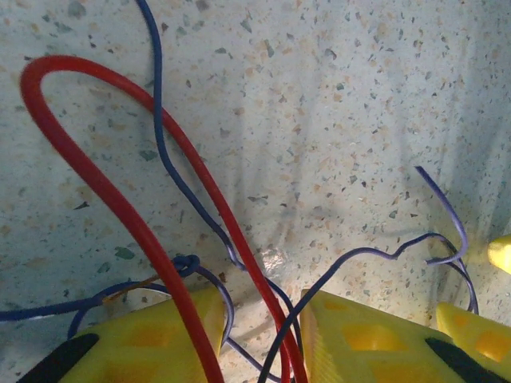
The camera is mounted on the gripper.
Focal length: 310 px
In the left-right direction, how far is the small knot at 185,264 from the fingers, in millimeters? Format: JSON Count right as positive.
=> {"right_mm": -21}
